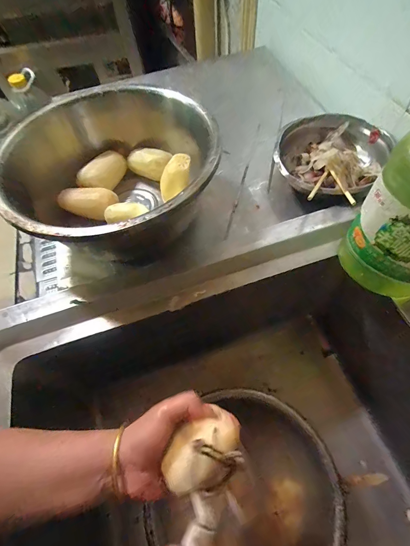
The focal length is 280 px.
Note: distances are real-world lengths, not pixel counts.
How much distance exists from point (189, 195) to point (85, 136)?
0.40 m

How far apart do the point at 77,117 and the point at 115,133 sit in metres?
0.08

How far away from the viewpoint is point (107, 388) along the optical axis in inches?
20.19

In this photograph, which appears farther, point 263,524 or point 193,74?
point 193,74

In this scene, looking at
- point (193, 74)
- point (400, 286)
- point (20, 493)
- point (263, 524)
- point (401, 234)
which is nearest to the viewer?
point (20, 493)

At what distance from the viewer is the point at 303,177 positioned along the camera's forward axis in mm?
509

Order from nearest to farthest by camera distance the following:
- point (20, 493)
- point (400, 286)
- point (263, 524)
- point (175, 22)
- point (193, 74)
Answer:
point (20, 493) < point (400, 286) < point (263, 524) < point (193, 74) < point (175, 22)

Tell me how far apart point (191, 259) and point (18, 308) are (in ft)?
0.81

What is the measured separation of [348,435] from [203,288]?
16.72 inches

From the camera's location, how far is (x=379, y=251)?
0.33 m

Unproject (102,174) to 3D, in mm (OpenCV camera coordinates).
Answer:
(-185, -179, 512)

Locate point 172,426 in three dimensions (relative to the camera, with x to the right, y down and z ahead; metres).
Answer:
(-0.033, 0.155, 0.285)

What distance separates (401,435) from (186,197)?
1.854 ft

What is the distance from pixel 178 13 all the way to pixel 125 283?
1869 millimetres

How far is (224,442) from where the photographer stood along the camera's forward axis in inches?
10.47

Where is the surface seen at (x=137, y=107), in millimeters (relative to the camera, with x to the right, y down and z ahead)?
(-129, -317, 542)

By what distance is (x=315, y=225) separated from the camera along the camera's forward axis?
0.44 metres

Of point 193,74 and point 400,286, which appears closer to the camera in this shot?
point 400,286

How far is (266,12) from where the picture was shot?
777mm

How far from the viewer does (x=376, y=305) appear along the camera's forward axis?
17.47 inches

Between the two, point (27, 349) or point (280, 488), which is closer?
point (27, 349)

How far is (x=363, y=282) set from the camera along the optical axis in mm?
395

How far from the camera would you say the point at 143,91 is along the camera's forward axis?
1.632 feet
